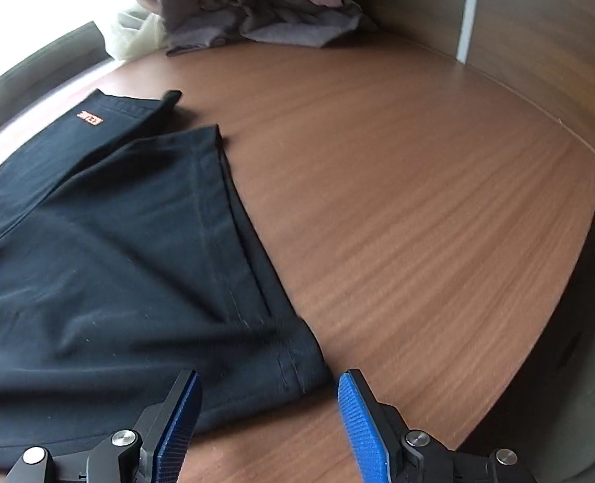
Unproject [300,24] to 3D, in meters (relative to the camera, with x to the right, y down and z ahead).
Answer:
(0.012, -0.324, 0.399)

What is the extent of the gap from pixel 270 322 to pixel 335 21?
46.2cm

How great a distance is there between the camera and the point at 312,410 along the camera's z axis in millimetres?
126

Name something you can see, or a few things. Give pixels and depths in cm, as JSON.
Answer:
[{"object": "pants", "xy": [99, 270], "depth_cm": 16.9}]

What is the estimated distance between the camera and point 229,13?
0.398 metres

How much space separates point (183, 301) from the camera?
15.5 cm

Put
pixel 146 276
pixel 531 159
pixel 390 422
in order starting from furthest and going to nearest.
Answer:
1. pixel 531 159
2. pixel 146 276
3. pixel 390 422

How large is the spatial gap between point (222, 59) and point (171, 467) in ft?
1.463

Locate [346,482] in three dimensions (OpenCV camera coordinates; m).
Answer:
(0.023, 0.098, 0.105)

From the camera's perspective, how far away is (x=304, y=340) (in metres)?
0.142

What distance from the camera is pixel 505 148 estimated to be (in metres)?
0.253

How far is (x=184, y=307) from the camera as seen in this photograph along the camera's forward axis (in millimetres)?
153

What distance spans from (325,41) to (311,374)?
0.417 metres

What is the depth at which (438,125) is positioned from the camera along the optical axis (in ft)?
0.887

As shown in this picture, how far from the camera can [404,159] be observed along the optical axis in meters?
0.234

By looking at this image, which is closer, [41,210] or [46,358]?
[46,358]

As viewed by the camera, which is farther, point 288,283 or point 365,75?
point 365,75

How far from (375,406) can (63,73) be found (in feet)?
2.367
